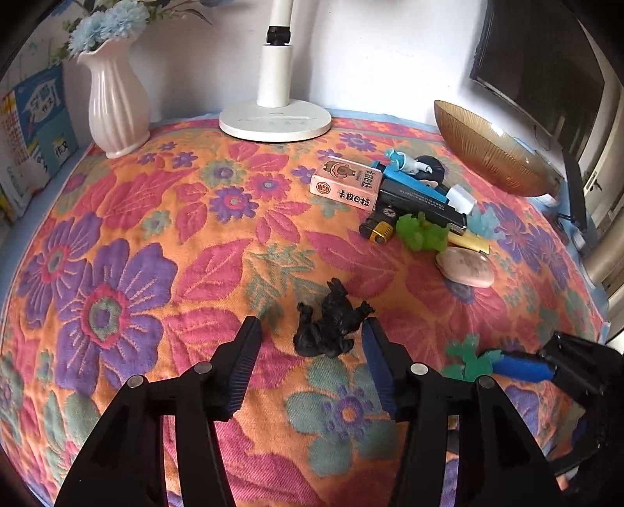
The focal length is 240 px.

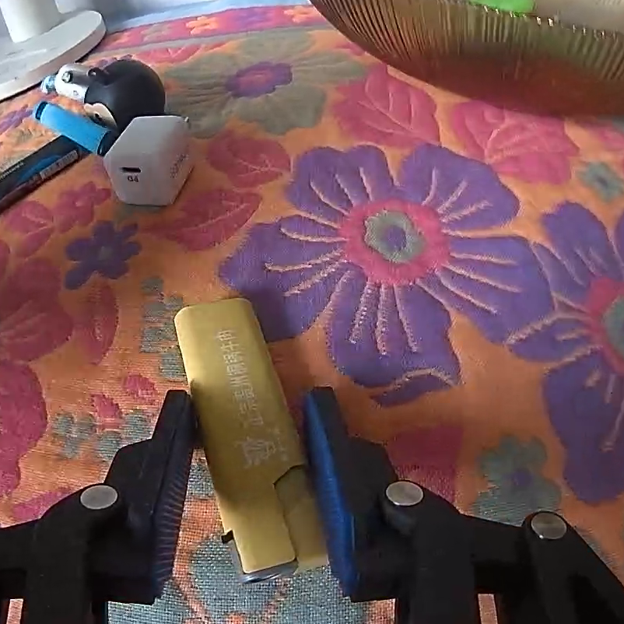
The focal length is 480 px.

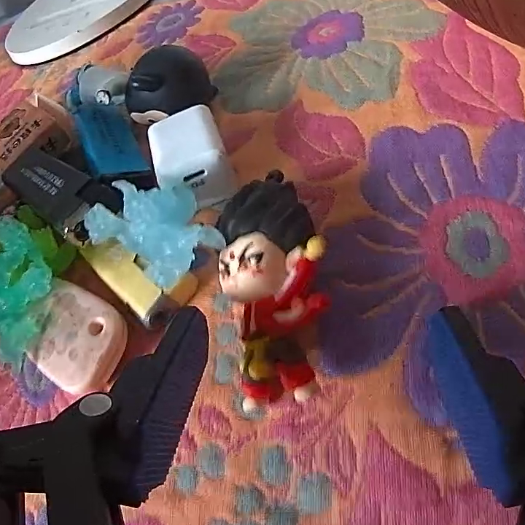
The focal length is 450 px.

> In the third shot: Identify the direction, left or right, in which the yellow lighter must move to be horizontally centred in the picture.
Right.
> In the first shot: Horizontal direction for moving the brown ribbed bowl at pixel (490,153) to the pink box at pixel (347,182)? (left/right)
Left.
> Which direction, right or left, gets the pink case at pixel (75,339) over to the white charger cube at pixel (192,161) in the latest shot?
Right.
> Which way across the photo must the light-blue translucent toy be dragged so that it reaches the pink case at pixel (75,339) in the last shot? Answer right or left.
Left.
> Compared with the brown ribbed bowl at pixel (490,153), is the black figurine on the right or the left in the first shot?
Left.
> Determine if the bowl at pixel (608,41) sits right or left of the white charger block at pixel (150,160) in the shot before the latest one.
Right.
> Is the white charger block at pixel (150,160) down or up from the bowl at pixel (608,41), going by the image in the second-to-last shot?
Down.
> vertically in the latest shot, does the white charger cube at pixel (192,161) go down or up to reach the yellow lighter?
Down.
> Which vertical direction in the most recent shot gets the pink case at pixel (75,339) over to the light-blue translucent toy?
Up.
